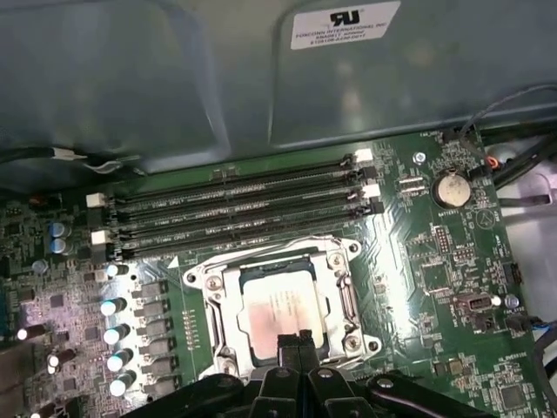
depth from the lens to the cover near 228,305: 19 centimeters
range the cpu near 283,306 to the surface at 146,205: 10 centimeters
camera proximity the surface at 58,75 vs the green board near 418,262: the surface at 58,75
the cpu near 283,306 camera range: 19 centimeters
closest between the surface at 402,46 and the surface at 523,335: the surface at 402,46
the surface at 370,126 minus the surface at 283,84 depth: 7 centimeters
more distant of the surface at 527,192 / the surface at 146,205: the surface at 527,192
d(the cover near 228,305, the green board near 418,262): 11 centimeters
